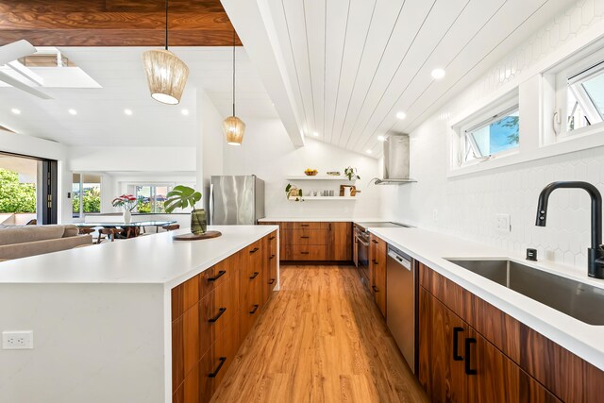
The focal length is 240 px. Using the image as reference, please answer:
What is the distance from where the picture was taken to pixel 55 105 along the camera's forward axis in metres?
5.18

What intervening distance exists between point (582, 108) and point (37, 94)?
5.98 meters

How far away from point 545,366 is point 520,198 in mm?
1145

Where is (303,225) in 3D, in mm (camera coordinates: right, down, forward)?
(27, 449, 4562)

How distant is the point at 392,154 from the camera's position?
10.7 feet

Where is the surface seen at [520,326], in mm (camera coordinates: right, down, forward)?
(640, 365, 703)

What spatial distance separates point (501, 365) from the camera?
781 mm

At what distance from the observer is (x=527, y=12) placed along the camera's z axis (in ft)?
3.90

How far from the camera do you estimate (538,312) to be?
2.13 ft

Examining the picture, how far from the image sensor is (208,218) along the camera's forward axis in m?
4.53

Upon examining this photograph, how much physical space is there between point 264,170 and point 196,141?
60.1 inches

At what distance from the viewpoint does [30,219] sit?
5906 mm

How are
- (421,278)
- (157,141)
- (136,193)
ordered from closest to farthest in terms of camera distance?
(421,278) < (157,141) < (136,193)

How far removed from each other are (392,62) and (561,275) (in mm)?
1699

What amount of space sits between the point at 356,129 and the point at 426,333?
3032 millimetres

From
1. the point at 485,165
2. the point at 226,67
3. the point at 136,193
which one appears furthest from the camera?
the point at 136,193

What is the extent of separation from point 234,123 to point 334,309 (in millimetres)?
2372

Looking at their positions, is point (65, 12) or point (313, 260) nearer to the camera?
point (65, 12)

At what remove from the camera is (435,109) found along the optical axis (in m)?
2.44

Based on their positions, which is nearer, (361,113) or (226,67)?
(361,113)

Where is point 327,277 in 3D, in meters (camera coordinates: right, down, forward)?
(0.40, 1.20, 3.80)

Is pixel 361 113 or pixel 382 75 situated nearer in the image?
pixel 382 75

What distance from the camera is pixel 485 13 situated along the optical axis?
1.25m
